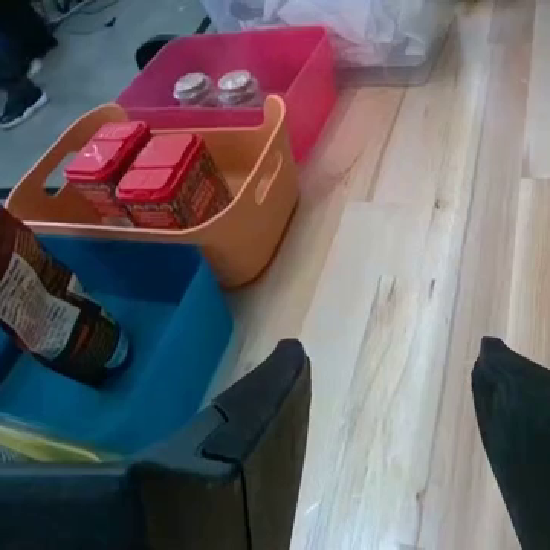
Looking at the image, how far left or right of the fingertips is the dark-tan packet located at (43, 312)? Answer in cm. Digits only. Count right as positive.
-19.5
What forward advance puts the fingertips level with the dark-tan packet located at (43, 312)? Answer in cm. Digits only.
18.0
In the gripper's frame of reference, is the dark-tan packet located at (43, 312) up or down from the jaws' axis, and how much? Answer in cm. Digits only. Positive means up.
-6.7
